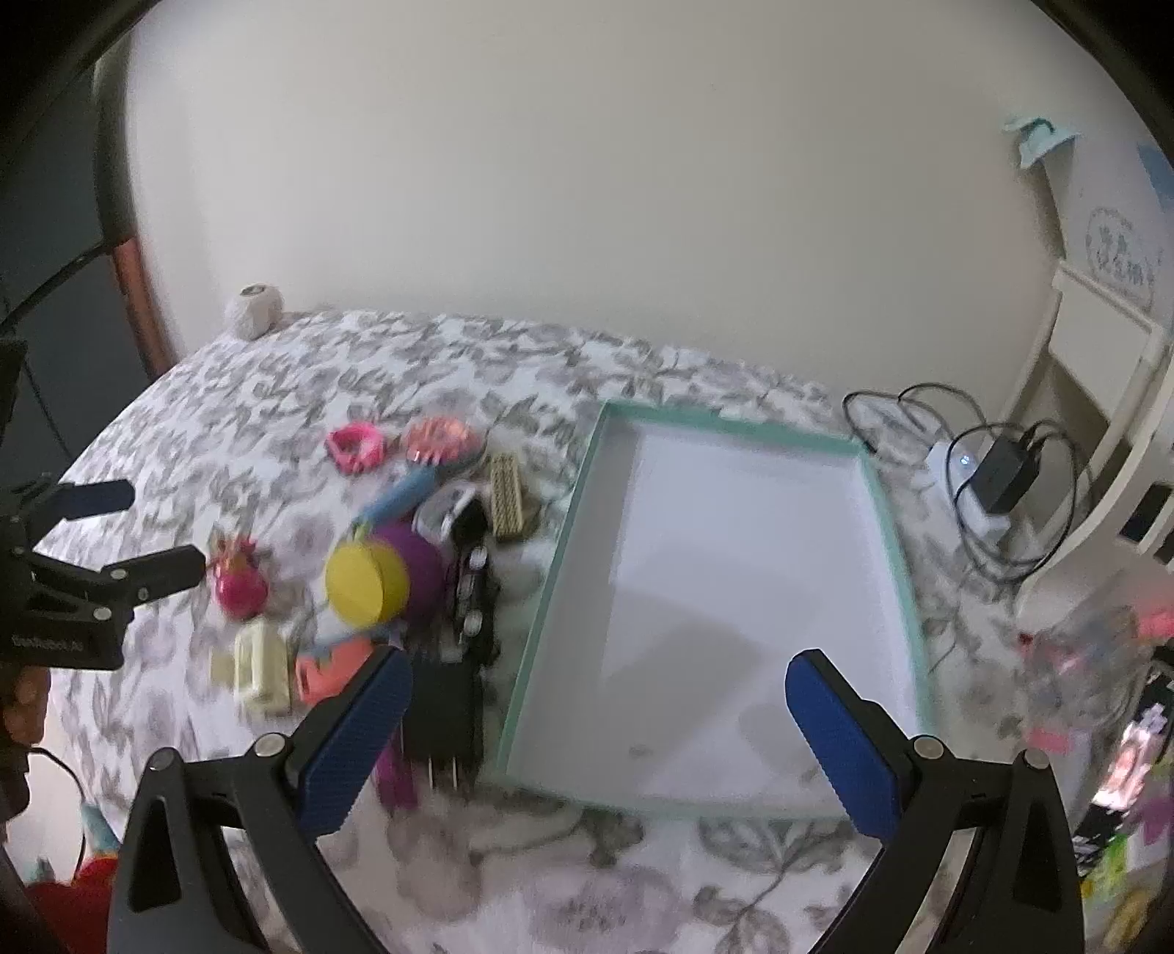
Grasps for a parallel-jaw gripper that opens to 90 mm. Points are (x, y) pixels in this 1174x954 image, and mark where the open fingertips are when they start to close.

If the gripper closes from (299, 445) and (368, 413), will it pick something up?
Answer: No

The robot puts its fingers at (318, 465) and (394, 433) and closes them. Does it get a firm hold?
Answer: Yes

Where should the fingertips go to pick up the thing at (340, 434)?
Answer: [[326, 469], [388, 429]]

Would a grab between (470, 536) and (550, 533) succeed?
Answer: No

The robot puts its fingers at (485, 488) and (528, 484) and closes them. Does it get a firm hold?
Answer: Yes

